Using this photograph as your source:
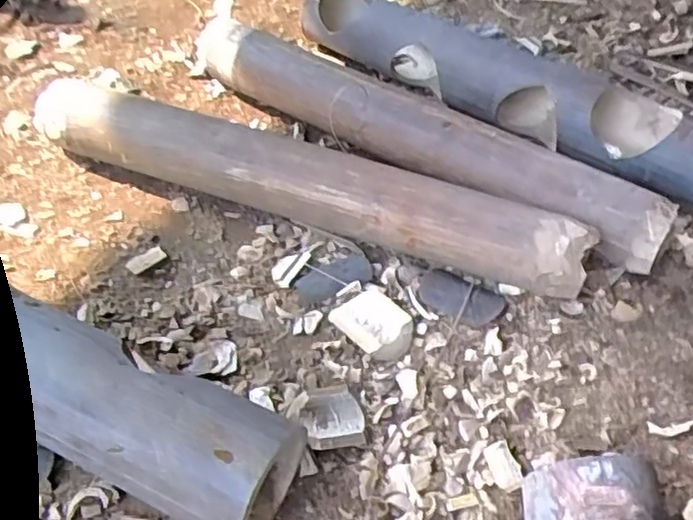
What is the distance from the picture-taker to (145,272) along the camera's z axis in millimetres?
535

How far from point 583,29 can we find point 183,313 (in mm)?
592

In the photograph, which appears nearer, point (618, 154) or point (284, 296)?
point (284, 296)

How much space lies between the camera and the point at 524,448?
1.478ft

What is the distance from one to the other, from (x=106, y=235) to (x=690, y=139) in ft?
1.522

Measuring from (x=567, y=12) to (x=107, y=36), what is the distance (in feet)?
1.773

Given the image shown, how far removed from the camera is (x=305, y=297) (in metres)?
0.520

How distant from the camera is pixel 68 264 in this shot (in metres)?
0.532

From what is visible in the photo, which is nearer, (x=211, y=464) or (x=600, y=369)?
(x=211, y=464)

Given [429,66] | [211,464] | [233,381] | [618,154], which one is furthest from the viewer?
[429,66]

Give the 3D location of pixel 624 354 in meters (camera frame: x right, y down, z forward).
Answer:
(0.200, 0.068, 0.501)

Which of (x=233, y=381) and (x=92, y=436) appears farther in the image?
(x=233, y=381)

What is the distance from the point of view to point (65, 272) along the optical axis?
528mm

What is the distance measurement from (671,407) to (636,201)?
0.488 feet

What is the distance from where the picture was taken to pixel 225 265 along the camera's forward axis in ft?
1.797

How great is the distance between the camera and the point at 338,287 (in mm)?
524

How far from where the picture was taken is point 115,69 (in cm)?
71.4

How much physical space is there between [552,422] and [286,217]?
254 millimetres

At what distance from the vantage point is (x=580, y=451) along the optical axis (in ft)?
1.462

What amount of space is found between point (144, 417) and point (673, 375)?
0.357 metres

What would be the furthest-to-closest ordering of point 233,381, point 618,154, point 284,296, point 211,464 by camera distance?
point 618,154
point 284,296
point 233,381
point 211,464

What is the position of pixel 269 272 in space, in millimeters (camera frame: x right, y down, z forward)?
(-60, 10, 536)

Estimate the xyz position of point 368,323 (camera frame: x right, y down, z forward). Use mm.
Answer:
(16, 45, 498)
